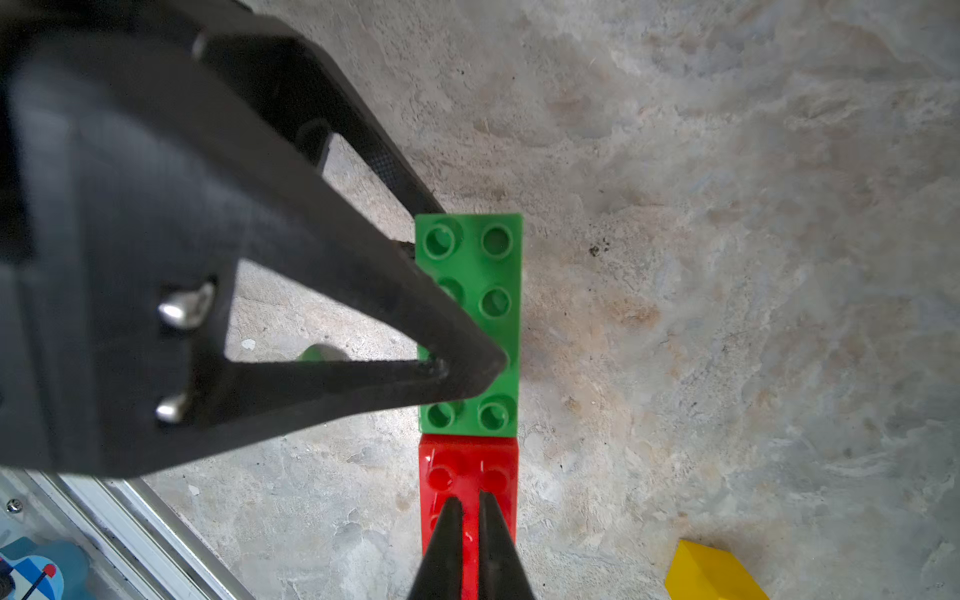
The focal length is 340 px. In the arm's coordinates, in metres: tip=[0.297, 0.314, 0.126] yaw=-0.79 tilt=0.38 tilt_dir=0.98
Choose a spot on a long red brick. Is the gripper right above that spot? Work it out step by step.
Long red brick: at (467, 462)
Spot straight below the gripper: (470, 488)
Offset right in the picture: about -0.001 m
Offset up in the picture: about 0.008 m
Picture right, in the arm's axes = (cos(yaw), sin(yaw)) = (cos(-0.79), sin(-0.79)) = (0.704, -0.710)
Picture up, in the arm's axes = (-sin(yaw), cos(yaw)) = (0.710, 0.704)
Move = offset right * picture right + offset up * picture up = -0.001 * (0.704, -0.710) + 0.008 * (0.710, 0.704) = (0.005, 0.006) m
Target = tip + move = (0.297, 0.314) + (0.005, 0.006) = (0.302, 0.320) m
Distance to move = sqrt(0.005^2 + 0.006^2) = 0.008 m
Lined up (within 0.02 m)? 0.008 < 0.02, so yes
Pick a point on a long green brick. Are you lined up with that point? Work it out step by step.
Long green brick: at (498, 270)
Spot straight below the gripper: (470, 488)
Offset right in the picture: about 0.009 m
Offset up in the picture: about 0.063 m
Picture right, in the arm's axes = (cos(yaw), sin(yaw)) = (cos(-0.79), sin(-0.79)) = (0.704, -0.710)
Picture up, in the arm's axes = (-sin(yaw), cos(yaw)) = (0.710, 0.704)
Move = offset right * picture right + offset up * picture up = 0.009 * (0.704, -0.710) + 0.063 * (0.710, 0.704) = (0.051, 0.038) m
Target = tip + move = (0.297, 0.314) + (0.051, 0.038) = (0.348, 0.352) m
Distance to move = sqrt(0.051^2 + 0.038^2) = 0.064 m
Lined up (within 0.02 m)? 0.064 >= 0.02, so no
